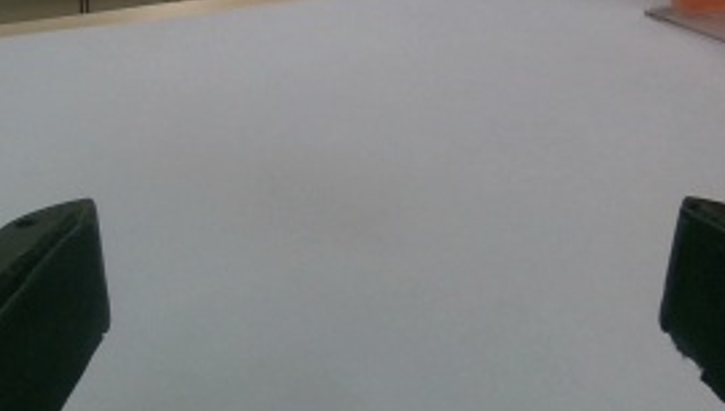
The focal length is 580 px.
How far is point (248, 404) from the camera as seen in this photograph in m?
0.167

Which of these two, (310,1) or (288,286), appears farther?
(310,1)

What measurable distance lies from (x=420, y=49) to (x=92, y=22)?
26.7cm

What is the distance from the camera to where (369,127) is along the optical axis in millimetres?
295

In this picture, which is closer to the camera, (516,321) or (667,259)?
(516,321)

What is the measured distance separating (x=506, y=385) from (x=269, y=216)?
109 millimetres

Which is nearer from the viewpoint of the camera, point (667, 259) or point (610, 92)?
point (667, 259)

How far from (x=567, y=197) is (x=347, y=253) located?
0.334ft

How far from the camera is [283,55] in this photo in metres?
0.361

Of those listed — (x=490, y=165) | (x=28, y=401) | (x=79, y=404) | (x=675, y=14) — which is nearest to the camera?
(x=28, y=401)

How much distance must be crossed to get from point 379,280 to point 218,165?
0.325 feet

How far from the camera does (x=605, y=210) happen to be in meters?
0.248

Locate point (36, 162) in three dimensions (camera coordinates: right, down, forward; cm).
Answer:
(-14.9, -2.0, 25.7)

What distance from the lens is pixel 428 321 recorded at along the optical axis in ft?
0.640

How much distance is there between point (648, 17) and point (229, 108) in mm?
329

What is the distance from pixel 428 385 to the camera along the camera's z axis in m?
0.175

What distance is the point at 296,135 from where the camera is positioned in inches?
11.23

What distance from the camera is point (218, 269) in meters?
0.208

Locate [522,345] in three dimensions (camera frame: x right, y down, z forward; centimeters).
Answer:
(5.0, 4.4, 18.9)

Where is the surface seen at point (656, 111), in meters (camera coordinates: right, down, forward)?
(0.158, -0.051, 0.321)

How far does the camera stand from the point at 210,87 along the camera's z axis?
0.321 metres

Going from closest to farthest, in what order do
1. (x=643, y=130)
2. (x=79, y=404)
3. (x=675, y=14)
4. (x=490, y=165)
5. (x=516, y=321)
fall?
(x=79, y=404) → (x=516, y=321) → (x=490, y=165) → (x=643, y=130) → (x=675, y=14)

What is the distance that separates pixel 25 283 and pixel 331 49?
0.323 metres
